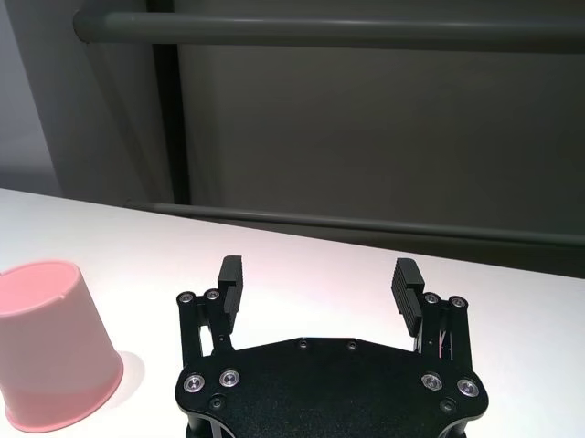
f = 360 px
### How far is pixel (452,229) from where the picture was taken in mm?
712

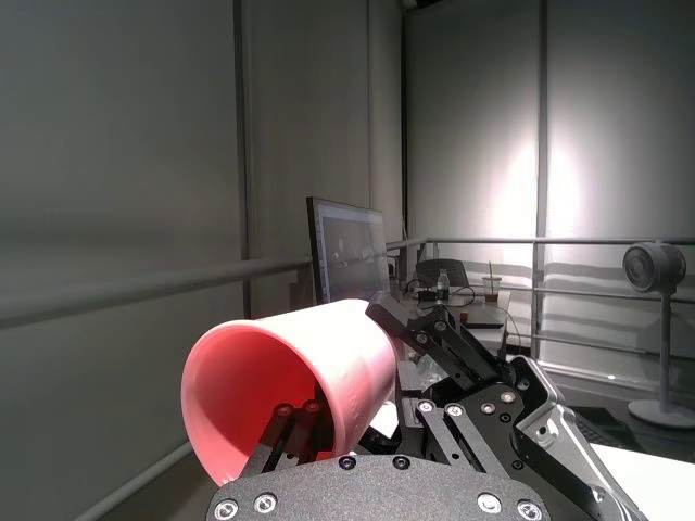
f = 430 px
### How far is pixel (405,41) from where the picture was taken in mm?
3106

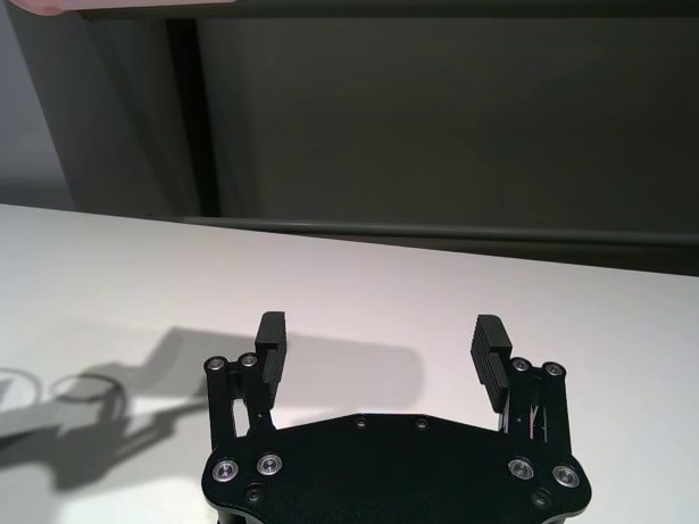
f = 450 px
### How far is pixel (655,479) from where the picture was taken in mm?
233

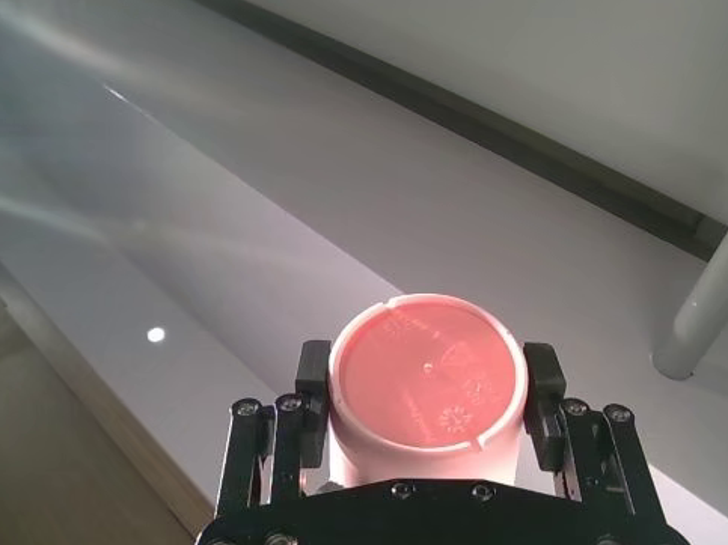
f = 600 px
### How far is pixel (686,328) from where the picture was taken in mm?
621

